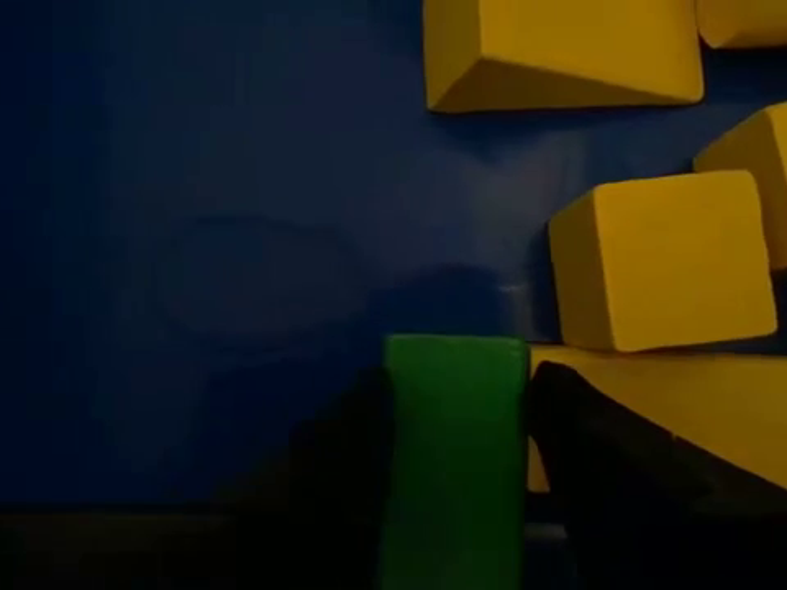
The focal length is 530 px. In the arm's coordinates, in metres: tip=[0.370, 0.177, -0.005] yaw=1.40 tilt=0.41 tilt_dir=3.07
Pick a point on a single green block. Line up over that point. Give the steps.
Single green block: pixel (453, 451)
Going straight down, the gripper lands at: (472, 391)
Offset right in the picture ≈ -0.005 m
Offset up in the picture ≈ -0.009 m
Picture right, in the arm's axes = (cos(yaw), sin(yaw)) = (cos(1.40), sin(1.40)) = (0.170, 0.985)
Picture up, in the arm's axes = (-sin(yaw), cos(yaw)) = (-0.985, 0.170)
Move = offset right * picture right + offset up * picture up = -0.005 * (0.170, 0.985) + (-0.009) * (-0.985, 0.170) = (0.008, -0.006) m
Goal = tip + move = (0.370, 0.177) + (0.008, -0.006) = (0.378, 0.171) m
Distance to move = sqrt(0.008^2 + (-0.006)^2) = 0.010 m
Lined up to begin with (within 0.02 m)? 0.010 < 0.02, so yes
